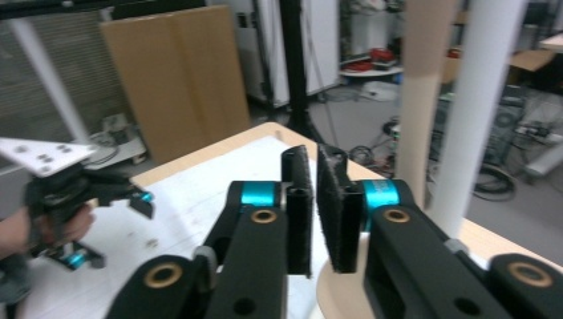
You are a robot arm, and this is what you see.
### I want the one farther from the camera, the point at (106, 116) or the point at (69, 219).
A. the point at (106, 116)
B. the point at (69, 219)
A

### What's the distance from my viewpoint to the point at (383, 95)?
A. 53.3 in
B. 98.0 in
B

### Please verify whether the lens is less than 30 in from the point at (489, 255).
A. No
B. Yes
B

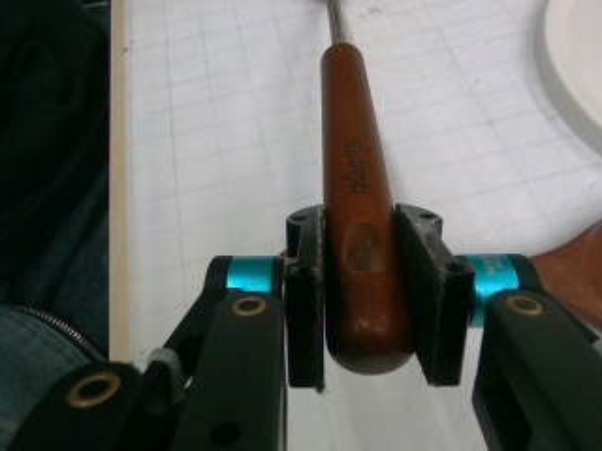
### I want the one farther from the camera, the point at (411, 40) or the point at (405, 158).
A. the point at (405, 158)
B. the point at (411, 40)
B

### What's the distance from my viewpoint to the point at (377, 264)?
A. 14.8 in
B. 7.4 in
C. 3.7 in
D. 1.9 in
C

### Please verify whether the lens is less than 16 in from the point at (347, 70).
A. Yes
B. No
A

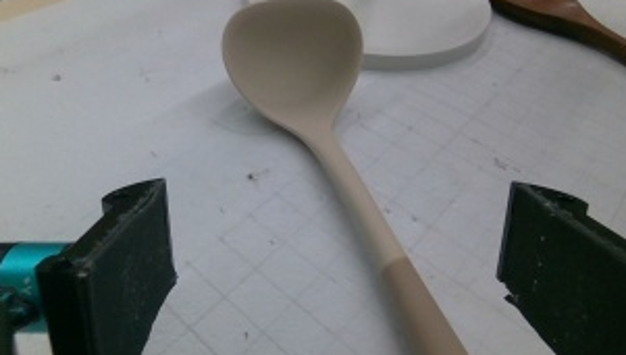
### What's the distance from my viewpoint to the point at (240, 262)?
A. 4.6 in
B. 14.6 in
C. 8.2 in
C

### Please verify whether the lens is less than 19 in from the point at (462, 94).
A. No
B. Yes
B

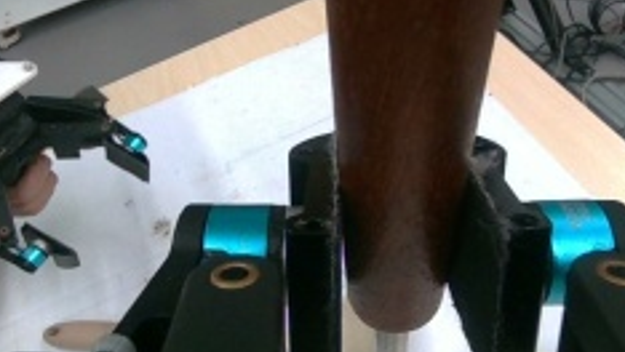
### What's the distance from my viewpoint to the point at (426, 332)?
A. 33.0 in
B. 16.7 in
B

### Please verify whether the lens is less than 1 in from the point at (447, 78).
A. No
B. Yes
A

